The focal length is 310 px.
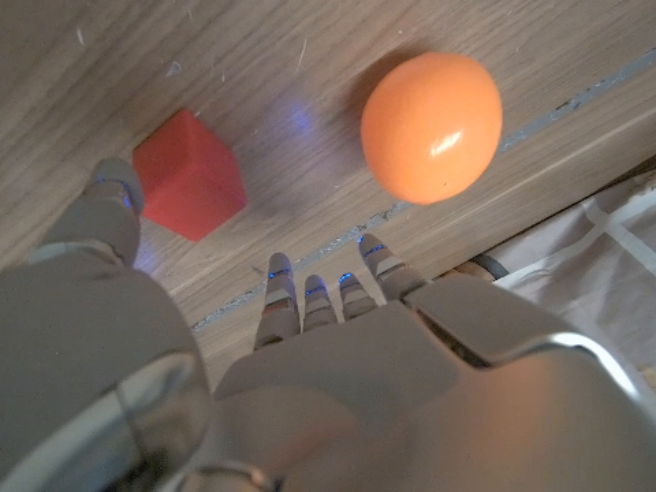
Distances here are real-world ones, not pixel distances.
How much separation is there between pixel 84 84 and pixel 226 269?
0.173 meters

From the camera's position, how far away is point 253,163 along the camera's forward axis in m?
0.196

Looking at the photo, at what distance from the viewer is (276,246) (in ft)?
0.917

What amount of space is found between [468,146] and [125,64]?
0.526ft

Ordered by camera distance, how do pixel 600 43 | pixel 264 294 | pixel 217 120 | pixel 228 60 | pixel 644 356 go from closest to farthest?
pixel 228 60 → pixel 217 120 → pixel 600 43 → pixel 264 294 → pixel 644 356

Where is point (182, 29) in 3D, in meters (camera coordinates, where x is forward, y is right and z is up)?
(0.128, -0.062, 0.084)

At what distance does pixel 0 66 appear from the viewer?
0.370ft

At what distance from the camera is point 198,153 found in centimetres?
14.0

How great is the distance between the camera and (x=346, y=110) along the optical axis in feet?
0.631

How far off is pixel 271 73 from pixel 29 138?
118 mm

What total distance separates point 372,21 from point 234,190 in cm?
10.5

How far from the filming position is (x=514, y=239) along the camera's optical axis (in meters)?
0.492

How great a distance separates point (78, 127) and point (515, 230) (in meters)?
0.521

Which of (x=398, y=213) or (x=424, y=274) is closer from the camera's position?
(x=398, y=213)

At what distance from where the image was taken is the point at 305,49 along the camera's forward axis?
15.5 centimetres

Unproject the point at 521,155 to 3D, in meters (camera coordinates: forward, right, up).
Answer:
(0.314, 0.186, 0.081)

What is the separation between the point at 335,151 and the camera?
21.5 cm

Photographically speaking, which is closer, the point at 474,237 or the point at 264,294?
the point at 264,294

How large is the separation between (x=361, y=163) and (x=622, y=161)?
1.300 ft

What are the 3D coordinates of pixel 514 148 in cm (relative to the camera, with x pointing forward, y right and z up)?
(29.9, 17.1, 8.3)

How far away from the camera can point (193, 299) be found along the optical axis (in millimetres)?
296

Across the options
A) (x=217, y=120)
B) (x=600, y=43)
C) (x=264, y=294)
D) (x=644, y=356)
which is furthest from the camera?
(x=644, y=356)
